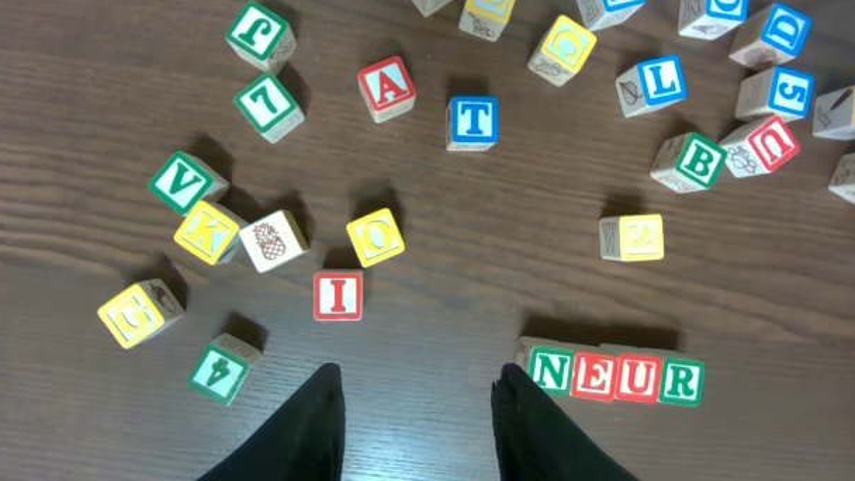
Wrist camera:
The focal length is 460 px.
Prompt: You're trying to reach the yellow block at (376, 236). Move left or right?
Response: Left, no doubt.

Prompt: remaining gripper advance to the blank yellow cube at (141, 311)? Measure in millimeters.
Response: The blank yellow cube at (141, 311) is 156 mm ahead.

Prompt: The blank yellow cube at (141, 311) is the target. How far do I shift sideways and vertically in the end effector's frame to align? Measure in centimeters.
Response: The sideways and vertical offset from the gripper's axis to the blank yellow cube at (141, 311) is 16.7 cm left and 9.6 cm down.

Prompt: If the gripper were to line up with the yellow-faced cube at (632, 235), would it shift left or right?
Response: Right, as far as I can tell.

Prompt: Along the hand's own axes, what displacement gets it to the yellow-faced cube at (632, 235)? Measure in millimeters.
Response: The TCP reaches the yellow-faced cube at (632, 235) after a tool-frame translation of 144 mm right, 65 mm down and 199 mm forward.

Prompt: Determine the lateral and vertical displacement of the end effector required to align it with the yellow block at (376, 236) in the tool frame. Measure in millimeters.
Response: Aligning the claw with the yellow block at (376, 236) in the gripper's frame takes 24 mm left and 60 mm down.

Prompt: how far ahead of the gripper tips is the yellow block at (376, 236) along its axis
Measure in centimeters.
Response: Looks like 18.7 cm.

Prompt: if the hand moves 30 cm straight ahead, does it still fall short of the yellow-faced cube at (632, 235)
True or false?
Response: False

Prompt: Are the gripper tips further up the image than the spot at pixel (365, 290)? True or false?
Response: False.

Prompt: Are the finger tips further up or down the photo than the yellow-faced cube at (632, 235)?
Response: The finger tips are further down in the photo.

